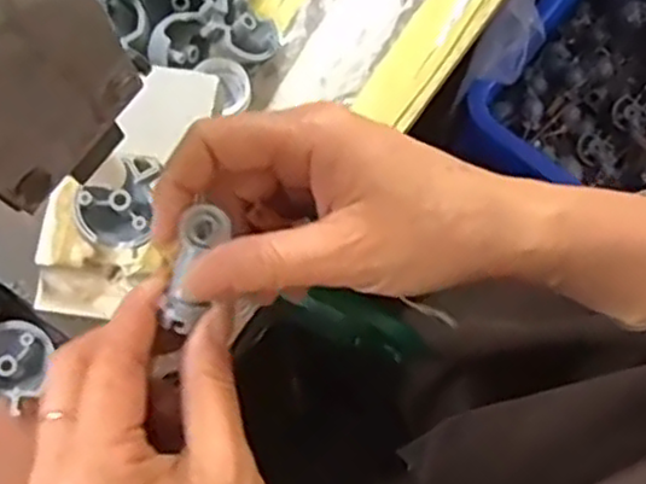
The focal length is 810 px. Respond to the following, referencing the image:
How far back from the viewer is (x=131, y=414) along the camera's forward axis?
10.06 inches

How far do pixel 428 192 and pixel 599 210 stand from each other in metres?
0.072

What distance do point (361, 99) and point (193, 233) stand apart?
0.512 feet

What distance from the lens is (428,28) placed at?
412 millimetres

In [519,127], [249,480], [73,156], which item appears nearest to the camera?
[73,156]

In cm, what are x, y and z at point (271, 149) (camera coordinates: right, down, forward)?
(-1.8, -3.2, 27.6)

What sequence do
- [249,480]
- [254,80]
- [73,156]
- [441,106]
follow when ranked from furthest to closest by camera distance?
[441,106]
[254,80]
[249,480]
[73,156]

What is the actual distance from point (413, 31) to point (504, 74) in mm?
401

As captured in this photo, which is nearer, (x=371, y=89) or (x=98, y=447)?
(x=98, y=447)

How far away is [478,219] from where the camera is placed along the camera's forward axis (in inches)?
10.65

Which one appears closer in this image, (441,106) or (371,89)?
(371,89)

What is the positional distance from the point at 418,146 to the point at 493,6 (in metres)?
0.175

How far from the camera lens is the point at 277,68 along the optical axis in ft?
1.346

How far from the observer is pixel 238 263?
271 mm

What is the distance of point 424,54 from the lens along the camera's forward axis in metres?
0.410

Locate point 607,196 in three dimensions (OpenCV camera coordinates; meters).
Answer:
(0.109, -0.018, 0.302)

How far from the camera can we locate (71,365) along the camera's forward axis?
0.273 meters

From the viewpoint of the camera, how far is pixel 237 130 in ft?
0.905

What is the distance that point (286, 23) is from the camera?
16.34 inches

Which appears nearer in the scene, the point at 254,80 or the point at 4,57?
the point at 4,57

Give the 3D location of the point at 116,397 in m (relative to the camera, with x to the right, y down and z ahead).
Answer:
(-0.063, 0.047, 0.255)

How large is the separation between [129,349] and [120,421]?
25 millimetres

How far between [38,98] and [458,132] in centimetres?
63.4
